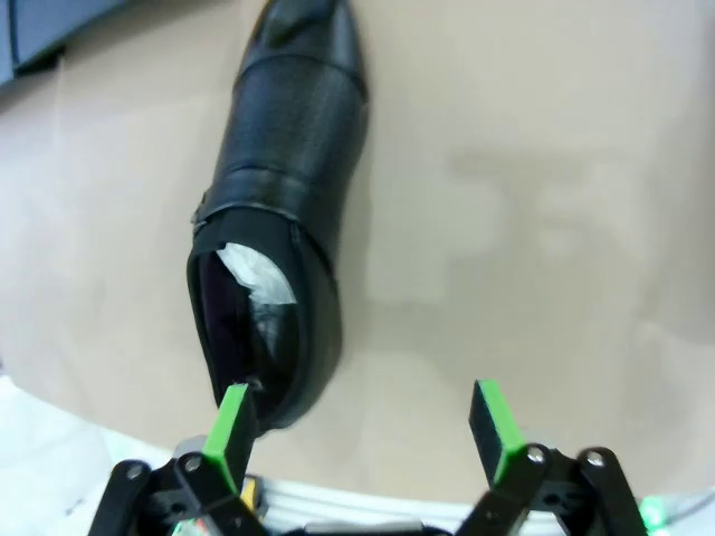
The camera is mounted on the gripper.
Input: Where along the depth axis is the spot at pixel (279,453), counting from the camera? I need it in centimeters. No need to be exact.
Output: Approx. 31 centimeters.
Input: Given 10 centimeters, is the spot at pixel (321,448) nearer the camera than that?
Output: No.
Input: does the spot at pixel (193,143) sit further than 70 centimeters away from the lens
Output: No.
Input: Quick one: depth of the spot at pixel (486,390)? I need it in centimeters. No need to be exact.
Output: Approx. 12 centimeters.
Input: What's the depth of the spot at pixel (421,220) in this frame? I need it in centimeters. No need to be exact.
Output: Approx. 25 centimeters.
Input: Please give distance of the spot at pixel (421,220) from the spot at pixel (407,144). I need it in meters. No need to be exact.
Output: Approx. 0.05 meters.
